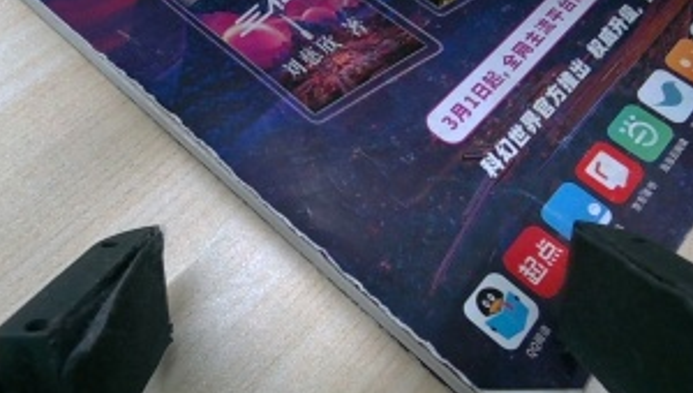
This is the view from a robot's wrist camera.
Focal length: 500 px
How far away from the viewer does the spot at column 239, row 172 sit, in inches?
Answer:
Around 4 inches
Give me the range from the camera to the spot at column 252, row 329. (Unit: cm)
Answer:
Around 10 centimeters
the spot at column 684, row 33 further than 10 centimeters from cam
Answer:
Yes
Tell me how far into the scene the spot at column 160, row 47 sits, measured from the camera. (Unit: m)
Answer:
Around 0.12 meters
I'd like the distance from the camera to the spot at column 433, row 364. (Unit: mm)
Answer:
Around 98 millimeters
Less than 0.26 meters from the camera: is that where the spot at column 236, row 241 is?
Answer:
Yes
